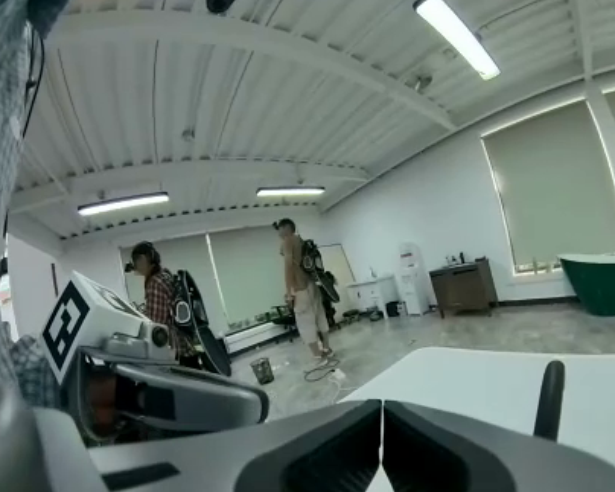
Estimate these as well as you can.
The depth of point (363, 380) is 1.94 meters.
The camera sees point (270, 314) at a depth of 5.07 meters.
The distance from the camera to point (299, 259) comes out to 2.96 meters.
Point (507, 102) lies at roughly 2.03 meters from the camera.
